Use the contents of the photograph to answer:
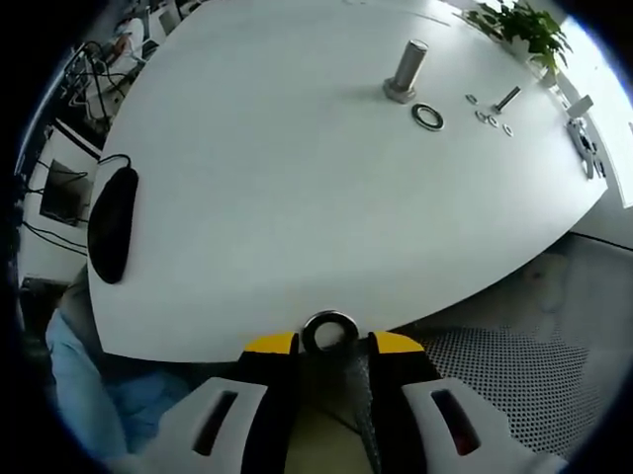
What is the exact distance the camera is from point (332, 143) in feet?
0.475

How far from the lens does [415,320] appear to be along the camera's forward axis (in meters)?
0.127

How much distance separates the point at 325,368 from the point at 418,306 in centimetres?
7.4

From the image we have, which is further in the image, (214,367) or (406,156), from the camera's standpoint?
(406,156)

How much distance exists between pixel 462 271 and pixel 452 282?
0.013m

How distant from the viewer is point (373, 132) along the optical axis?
149 mm

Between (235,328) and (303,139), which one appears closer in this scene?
(235,328)

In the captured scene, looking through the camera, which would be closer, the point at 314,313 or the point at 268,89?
the point at 314,313

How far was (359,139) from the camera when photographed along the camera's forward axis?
0.147 meters

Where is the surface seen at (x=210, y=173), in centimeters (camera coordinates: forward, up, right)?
(13.7, 5.3, -9.2)

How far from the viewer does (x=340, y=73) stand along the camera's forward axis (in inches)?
6.32

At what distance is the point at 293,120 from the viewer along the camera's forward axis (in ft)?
0.483

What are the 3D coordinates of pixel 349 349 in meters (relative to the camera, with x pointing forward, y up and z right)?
(0.118, -0.067, 0.013)

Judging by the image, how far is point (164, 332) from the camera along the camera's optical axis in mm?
114

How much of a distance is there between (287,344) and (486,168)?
0.725 ft

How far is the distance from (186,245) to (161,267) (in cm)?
3.1

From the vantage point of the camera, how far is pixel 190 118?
0.479ft
